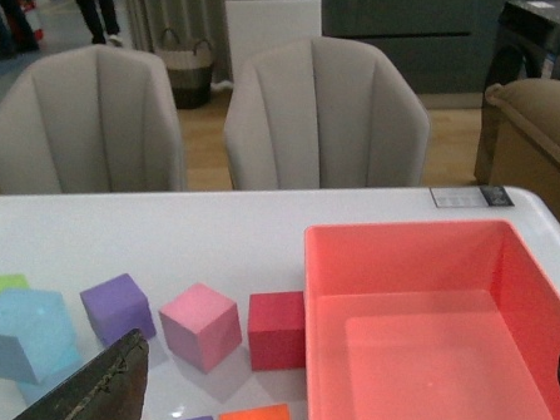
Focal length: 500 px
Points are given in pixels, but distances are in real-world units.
Q1. what is distance between the spot at pixel column 55, row 300 and the spot at pixel column 130, row 341
A1. 17.4 in.

Q2. What distance is the spot at pixel column 130, row 341 from the camera at?
A2. 3.7 in.

Q3. What's the distance from my viewpoint to the spot at pixel column 55, row 300?
A3. 19.2 in.

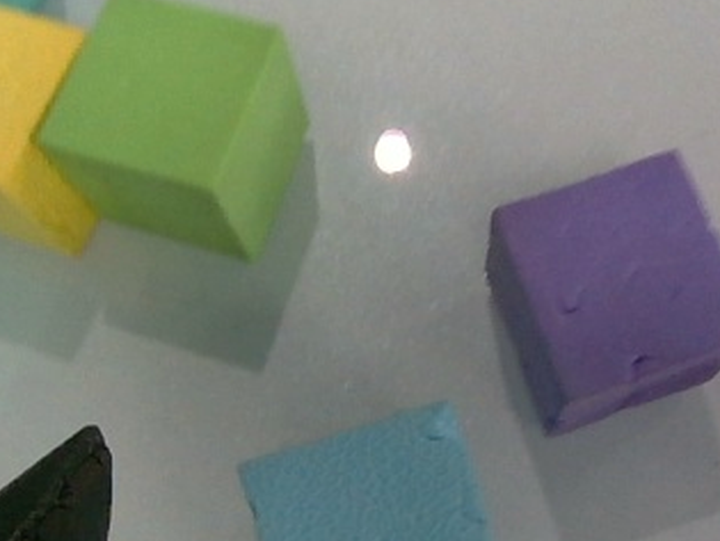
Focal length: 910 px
Q4. what is distance between the spot at pixel column 444, row 275 and the spot at pixel column 314, row 412
A4. 2.6 in.

Q5. What distance is the spot at pixel column 707, row 154 from the camera at?
A5. 12.9 in.

Q6. What's the distance from my viewpoint to the spot at pixel column 396, row 252?
A6. 12.9 in.

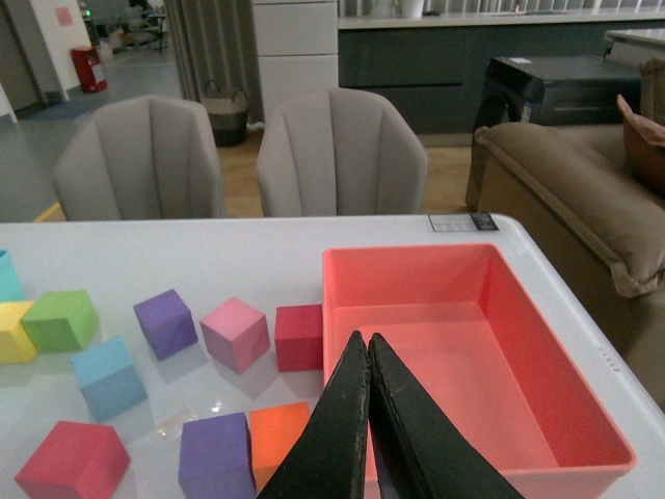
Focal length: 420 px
Q7. what is distance between the spot at pixel column 312, row 469 and the spot at pixel column 647, row 219
A7. 45.5 in.

Q8. What distance is the spot at pixel column 407, row 305 from the camera at?
A8. 25.2 in.

Q9. What's the distance from my viewpoint to the spot at pixel column 647, row 219?
A9. 37.3 in.

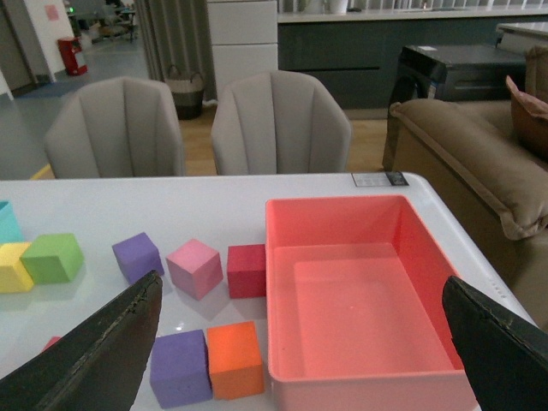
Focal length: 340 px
Q10. what is distance between the spot at pixel column 525, row 143 and the spot at pixel column 282, row 354
A10. 49.9 in.

Q11. What distance is the spot at pixel column 139, row 305 from the camera at?
A11. 3.3 in.

Q12. What's the distance from my viewpoint to the spot at pixel column 282, row 354?
A12. 17.9 in.

